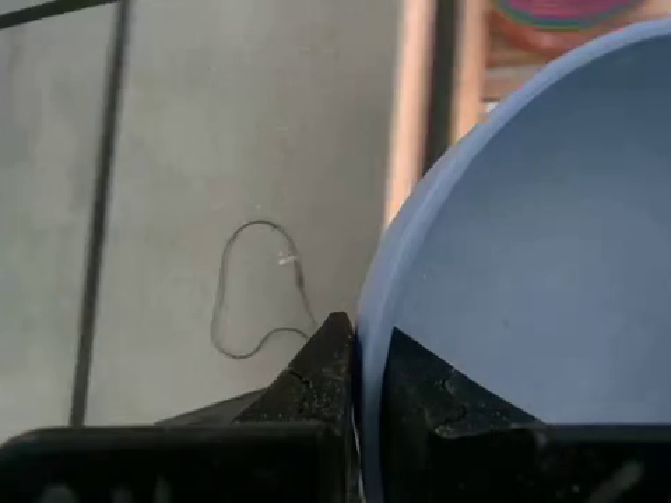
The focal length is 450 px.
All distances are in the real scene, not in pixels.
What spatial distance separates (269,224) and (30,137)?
117.0 centimetres

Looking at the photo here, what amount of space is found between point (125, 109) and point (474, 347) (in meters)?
1.733

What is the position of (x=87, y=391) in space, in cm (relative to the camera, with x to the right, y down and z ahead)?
(-83.7, 47.4, 147.4)

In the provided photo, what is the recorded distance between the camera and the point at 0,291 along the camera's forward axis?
1689 millimetres

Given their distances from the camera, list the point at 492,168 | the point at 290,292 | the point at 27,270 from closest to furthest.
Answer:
1. the point at 492,168
2. the point at 290,292
3. the point at 27,270

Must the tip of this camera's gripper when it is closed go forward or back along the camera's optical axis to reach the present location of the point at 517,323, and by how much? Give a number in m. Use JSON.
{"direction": "forward", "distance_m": 0.024}

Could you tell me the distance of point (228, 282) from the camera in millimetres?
1337

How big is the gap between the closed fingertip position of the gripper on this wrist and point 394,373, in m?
0.034

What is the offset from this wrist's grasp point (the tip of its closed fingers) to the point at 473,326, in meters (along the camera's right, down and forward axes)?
(0.033, 0.001, 0.018)

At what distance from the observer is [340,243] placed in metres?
1.234

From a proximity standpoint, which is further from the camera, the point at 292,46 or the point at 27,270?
the point at 27,270

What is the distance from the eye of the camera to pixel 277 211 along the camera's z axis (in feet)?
4.302

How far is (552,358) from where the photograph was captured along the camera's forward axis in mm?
139

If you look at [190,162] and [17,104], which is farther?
[17,104]

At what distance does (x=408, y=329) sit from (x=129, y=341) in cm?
152.0

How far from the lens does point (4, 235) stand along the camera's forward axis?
5.650 ft

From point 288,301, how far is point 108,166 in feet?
2.832

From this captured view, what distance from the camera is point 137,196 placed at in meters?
1.502

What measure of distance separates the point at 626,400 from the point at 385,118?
1165 mm

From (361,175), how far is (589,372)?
3.684 feet

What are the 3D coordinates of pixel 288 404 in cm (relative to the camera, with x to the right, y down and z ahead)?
(-0.7, 2.2, 6.3)

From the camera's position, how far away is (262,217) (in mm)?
1327

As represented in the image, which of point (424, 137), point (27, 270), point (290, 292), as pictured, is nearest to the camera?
point (424, 137)

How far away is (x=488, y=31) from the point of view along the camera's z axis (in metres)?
0.347

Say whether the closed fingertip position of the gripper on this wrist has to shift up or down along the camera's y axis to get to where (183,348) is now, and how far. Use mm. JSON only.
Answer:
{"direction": "down", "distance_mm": 278}

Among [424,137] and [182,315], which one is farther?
[182,315]

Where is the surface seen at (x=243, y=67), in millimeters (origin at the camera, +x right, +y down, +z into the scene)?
(-290, -580, 1418)
